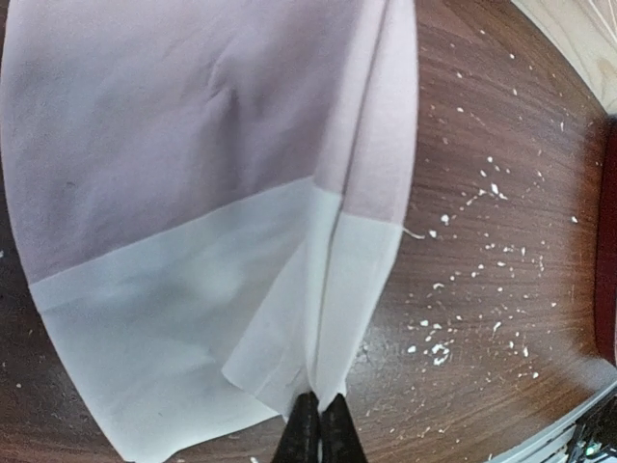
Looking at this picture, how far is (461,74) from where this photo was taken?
138 millimetres

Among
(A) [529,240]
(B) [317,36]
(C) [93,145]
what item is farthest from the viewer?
(A) [529,240]

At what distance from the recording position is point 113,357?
0.092m

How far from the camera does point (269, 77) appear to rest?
4.11 inches

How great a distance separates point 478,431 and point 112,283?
8.55 inches

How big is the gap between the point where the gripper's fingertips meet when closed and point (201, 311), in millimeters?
50

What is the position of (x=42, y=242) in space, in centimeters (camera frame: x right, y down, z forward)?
(-9.3, 0.0, 8.3)

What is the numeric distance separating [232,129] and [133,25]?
0.188ft

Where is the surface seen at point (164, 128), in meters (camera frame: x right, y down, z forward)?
(-0.051, -0.037, 0.096)

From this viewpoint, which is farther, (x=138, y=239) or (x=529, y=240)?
(x=529, y=240)

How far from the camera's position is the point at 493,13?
0.147m

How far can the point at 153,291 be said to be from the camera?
9.7cm

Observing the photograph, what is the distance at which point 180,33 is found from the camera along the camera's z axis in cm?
9.3

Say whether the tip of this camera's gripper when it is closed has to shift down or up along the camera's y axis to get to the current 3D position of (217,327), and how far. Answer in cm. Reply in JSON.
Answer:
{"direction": "up", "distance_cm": 2.3}

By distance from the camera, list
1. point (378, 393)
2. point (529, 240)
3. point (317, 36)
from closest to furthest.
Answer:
point (317, 36) < point (378, 393) < point (529, 240)

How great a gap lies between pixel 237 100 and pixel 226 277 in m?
0.061

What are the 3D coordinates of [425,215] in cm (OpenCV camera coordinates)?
(4.7, -1.1, 13.4)

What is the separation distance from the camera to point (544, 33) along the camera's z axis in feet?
0.551

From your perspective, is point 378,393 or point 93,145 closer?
point 93,145

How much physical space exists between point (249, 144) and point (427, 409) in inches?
5.92

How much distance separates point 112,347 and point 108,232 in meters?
0.039

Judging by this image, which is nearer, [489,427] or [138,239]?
[138,239]

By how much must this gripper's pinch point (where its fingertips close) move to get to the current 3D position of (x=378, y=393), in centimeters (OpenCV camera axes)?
(2.6, 1.6, 4.1)

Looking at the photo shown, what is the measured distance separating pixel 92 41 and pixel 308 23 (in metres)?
0.082

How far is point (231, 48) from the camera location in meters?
0.100

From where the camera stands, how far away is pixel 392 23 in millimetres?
120

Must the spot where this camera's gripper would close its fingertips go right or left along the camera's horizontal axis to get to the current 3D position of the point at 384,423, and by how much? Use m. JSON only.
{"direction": "right", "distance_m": 0.031}
